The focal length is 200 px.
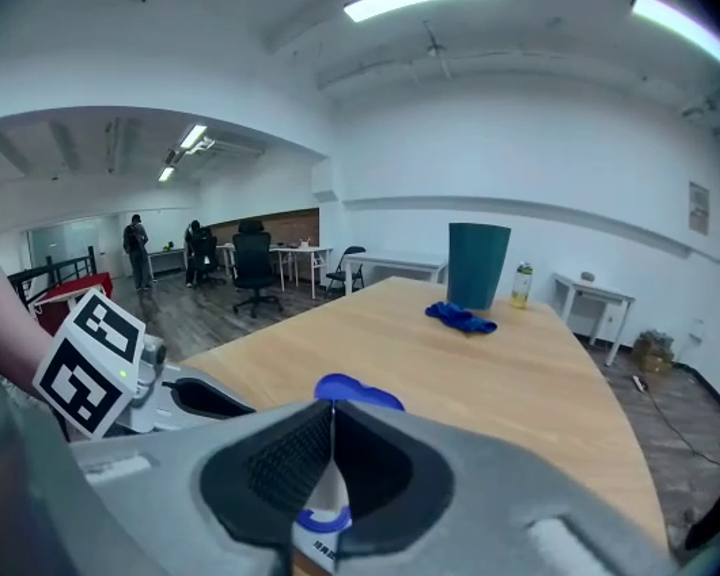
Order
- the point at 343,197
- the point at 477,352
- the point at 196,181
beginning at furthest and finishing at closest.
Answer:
the point at 196,181
the point at 343,197
the point at 477,352

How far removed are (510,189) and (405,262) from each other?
1.56 meters

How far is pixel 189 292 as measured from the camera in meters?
3.00

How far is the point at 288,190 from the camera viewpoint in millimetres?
3458

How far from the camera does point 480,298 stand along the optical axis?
0.66m

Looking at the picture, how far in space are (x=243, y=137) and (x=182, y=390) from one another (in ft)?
15.38

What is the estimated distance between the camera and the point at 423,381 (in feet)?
1.08

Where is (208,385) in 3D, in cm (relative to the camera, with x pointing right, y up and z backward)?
(-15.4, -10.0, -16.4)

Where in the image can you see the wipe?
(325, 511)

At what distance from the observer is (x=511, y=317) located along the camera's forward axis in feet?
2.04

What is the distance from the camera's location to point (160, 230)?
412.2cm

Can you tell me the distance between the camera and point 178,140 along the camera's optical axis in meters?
2.73

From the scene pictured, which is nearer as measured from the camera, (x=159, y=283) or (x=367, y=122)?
(x=367, y=122)

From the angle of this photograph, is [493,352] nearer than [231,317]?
Yes

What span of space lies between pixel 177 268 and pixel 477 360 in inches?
276.15

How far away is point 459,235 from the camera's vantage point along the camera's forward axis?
25.18 inches

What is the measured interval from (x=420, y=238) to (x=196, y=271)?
4003 millimetres

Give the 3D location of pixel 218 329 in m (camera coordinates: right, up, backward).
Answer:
(-1.530, -0.443, -1.879)
